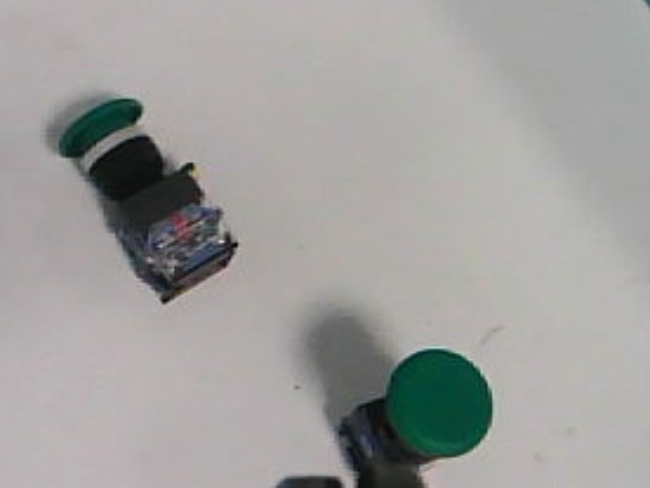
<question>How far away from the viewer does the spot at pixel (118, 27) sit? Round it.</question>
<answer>52 centimeters</answer>
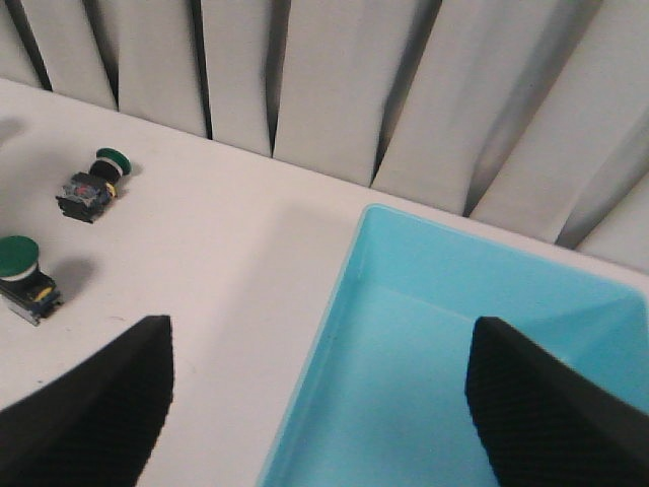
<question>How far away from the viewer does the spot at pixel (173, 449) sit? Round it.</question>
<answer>38 centimeters</answer>
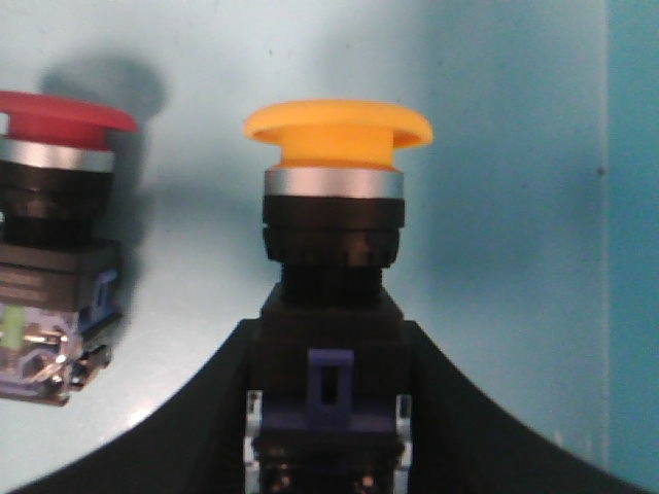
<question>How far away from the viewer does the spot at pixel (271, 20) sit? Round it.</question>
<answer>17 centimeters</answer>
